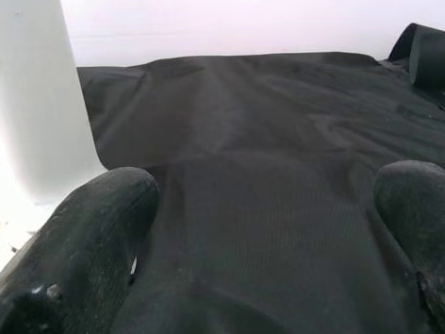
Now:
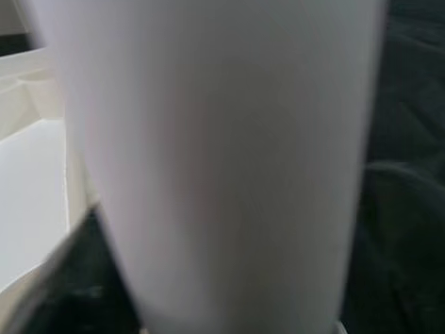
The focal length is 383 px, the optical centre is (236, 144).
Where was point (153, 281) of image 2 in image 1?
out of view
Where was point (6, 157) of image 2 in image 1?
out of view
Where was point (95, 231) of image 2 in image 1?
on the gripper
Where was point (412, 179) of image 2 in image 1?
on the gripper
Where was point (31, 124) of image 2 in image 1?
out of view
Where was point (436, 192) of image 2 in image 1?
on the gripper
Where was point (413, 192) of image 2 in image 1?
on the gripper
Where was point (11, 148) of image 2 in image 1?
out of view
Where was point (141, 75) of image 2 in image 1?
out of view
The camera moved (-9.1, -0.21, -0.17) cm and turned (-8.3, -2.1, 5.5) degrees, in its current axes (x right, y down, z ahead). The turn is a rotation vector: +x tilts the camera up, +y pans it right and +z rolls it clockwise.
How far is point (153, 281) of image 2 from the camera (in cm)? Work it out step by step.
Match in image 1: out of view, so can't triangulate
Depth by eye ≈ 5.9 cm
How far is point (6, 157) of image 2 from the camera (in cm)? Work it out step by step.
Match in image 1: out of view, so can't triangulate
Depth by eye ≈ 29.8 cm
